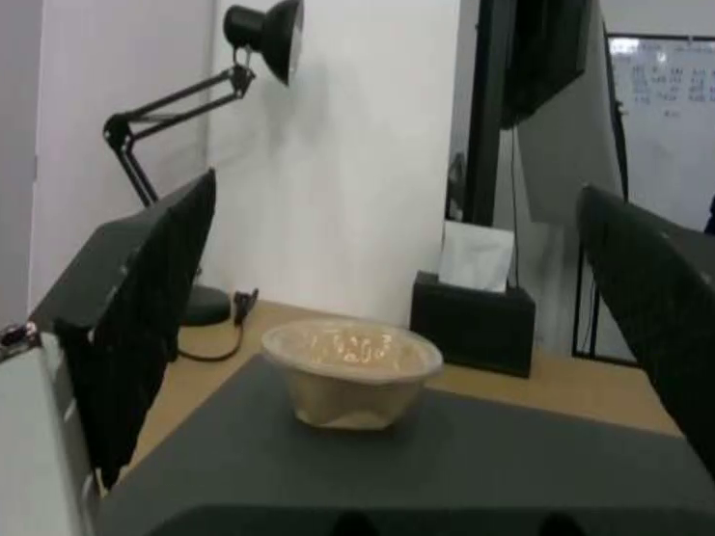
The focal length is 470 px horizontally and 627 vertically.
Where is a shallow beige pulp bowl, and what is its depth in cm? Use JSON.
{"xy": [357, 374], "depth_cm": 48.7}
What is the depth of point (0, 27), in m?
0.95
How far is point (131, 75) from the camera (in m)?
1.02
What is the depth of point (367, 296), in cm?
96.8
